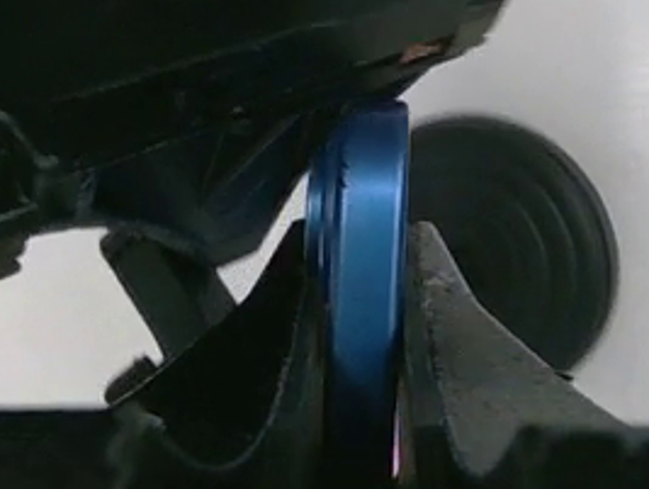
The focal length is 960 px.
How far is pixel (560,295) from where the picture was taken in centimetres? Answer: Maybe 35.2 cm.
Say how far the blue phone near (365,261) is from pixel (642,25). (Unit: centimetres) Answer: About 27.1 cm apart.
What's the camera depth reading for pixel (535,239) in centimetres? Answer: That's 35.3 cm.
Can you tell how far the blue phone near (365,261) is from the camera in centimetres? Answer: Roughly 10.9 cm from the viewpoint.
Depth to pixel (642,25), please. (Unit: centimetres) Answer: Its depth is about 34.1 cm.
